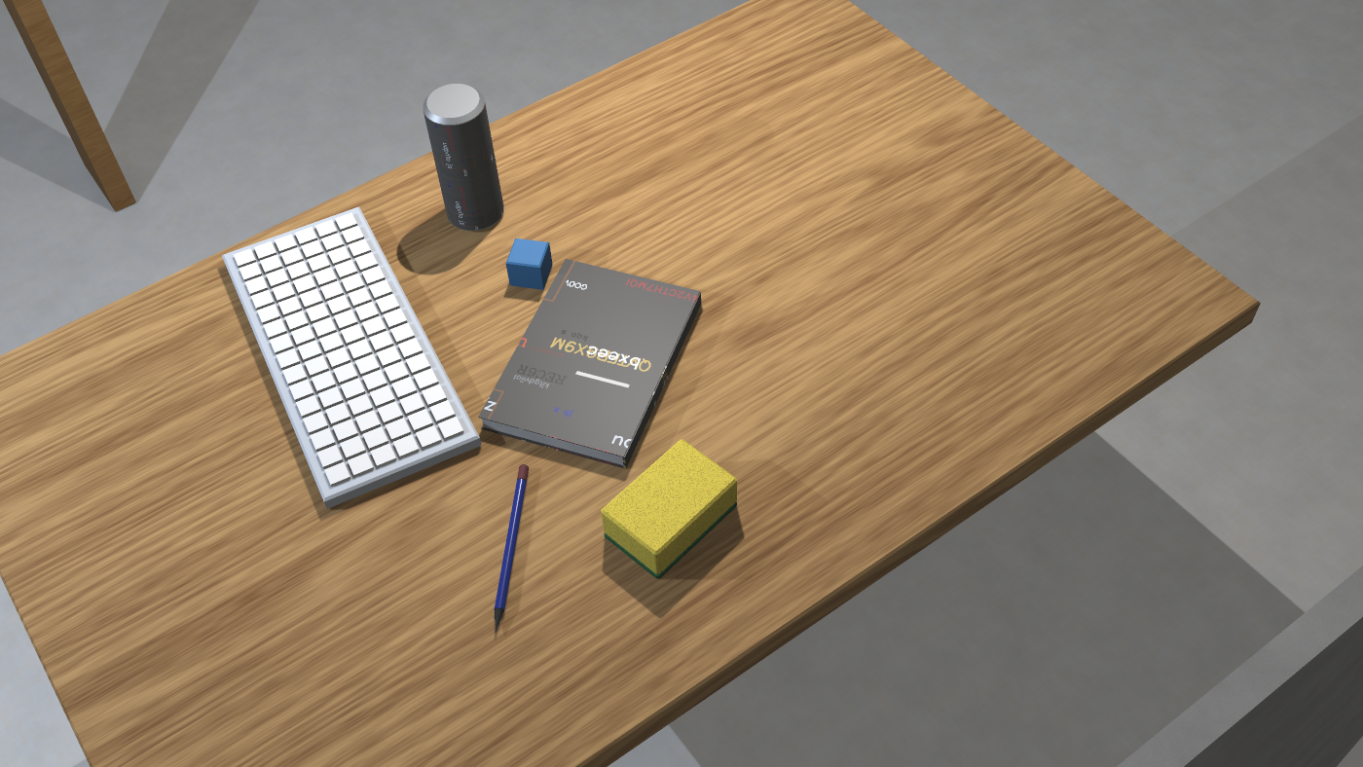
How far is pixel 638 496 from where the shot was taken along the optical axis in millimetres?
1021

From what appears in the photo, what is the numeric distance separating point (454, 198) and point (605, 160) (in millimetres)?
165

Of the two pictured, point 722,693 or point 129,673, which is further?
point 722,693

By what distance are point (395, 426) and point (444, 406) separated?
1.66 inches

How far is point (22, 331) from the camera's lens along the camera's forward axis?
2132 millimetres

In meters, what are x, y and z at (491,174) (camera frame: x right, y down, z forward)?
(-0.169, -0.186, 1.214)

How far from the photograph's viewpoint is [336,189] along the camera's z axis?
2.313 metres

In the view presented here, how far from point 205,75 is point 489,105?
54.3cm

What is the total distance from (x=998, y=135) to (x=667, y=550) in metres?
0.574

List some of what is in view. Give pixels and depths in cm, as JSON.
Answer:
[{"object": "keyboard", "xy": [349, 356], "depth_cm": 114.6}, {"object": "block", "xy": [529, 264], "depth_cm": 118.3}]

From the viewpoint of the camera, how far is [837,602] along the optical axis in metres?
1.024

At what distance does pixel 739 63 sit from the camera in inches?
54.88

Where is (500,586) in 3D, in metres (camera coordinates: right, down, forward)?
(-0.134, 0.150, 1.011)

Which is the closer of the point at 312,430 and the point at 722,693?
the point at 312,430

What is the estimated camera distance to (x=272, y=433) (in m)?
1.115

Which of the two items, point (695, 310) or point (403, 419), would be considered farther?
point (695, 310)

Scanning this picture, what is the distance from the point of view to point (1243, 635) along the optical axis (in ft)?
5.727

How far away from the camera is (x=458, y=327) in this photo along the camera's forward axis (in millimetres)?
1181
